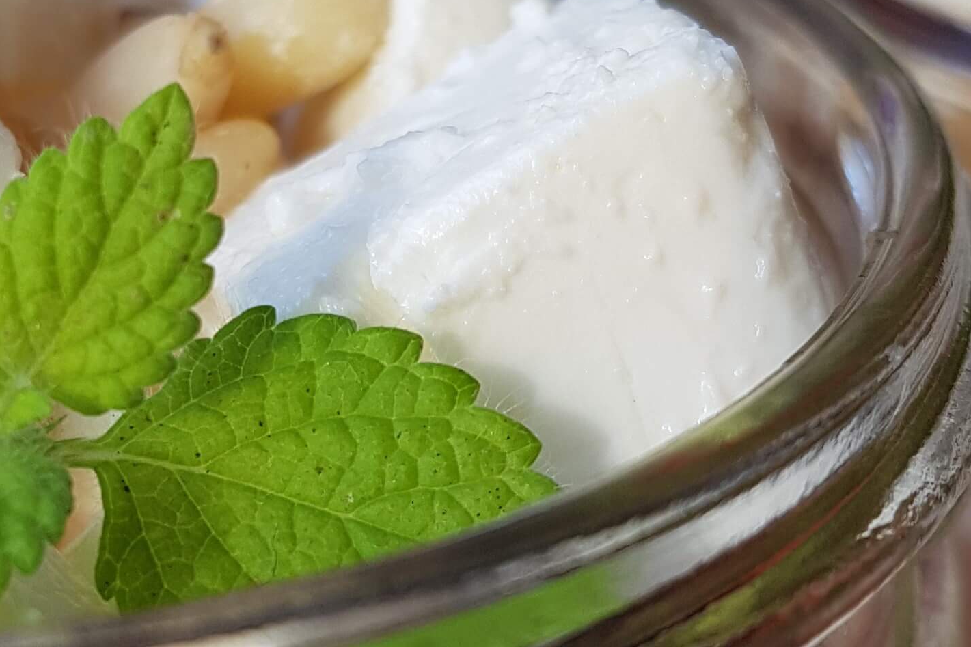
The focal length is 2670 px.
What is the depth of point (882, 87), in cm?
10.6
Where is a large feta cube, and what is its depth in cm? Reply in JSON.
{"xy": [555, 229], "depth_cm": 9.5}
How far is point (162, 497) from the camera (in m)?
0.088
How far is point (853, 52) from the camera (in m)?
0.109
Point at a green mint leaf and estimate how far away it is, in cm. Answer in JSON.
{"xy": [296, 461], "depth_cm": 8.9}
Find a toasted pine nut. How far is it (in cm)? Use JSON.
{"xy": [298, 25], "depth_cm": 11.0}
